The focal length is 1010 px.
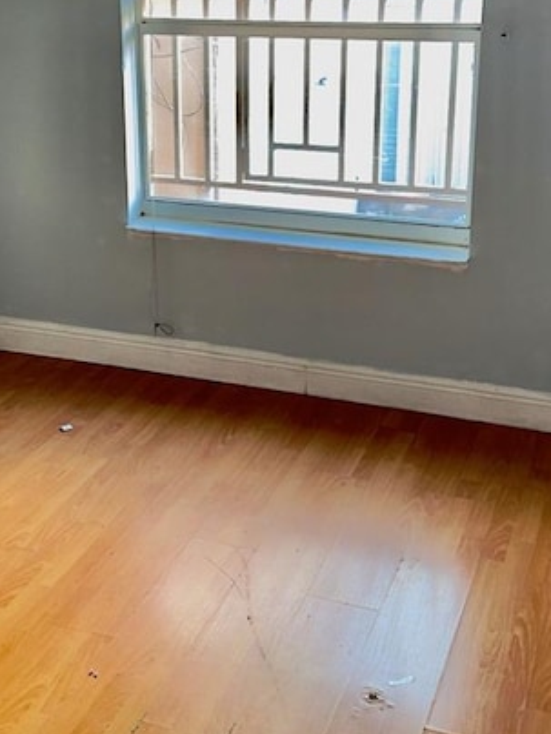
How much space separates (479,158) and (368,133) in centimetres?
42

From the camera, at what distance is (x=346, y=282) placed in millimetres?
3464

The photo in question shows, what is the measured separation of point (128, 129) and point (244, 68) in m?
0.48

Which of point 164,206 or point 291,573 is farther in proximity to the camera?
point 164,206

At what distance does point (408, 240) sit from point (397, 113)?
0.43 meters

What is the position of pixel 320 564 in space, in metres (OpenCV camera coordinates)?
(0.12, 0.51, 2.76)

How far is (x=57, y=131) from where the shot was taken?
142 inches

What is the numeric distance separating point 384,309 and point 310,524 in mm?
867

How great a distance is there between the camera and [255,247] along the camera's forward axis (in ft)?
11.6

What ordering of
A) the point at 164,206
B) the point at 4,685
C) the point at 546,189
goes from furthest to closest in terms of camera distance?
the point at 164,206 → the point at 546,189 → the point at 4,685

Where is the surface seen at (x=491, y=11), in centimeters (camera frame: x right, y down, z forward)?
(66, -108, 297)

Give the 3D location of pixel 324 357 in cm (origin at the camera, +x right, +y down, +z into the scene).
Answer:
(17, -4, 360)

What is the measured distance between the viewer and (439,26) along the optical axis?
312 cm

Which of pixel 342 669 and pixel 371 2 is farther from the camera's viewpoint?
pixel 371 2

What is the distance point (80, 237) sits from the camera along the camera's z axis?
3736 millimetres

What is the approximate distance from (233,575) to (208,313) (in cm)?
123

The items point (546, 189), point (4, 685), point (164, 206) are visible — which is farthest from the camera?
point (164, 206)

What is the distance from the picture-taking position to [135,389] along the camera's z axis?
3.71 metres

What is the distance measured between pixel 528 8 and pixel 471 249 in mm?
782

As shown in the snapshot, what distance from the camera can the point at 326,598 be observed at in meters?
2.63

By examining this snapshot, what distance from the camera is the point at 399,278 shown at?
3.39 m

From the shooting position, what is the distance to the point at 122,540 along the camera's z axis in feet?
9.30

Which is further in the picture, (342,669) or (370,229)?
(370,229)
